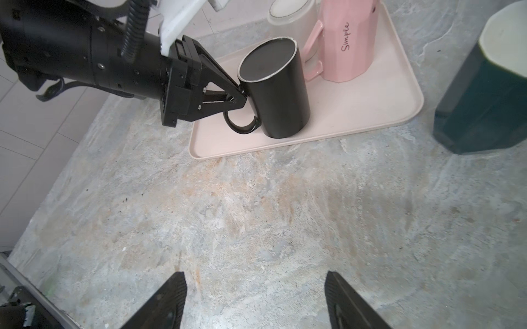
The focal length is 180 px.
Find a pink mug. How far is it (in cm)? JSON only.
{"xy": [344, 29], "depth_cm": 25.3}
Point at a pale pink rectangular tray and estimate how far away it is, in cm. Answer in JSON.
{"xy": [377, 101], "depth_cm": 27.8}
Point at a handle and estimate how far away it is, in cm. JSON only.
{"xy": [317, 70], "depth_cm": 32.4}
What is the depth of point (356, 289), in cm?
20.6
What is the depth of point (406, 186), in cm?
22.6
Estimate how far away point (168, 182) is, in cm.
38.2
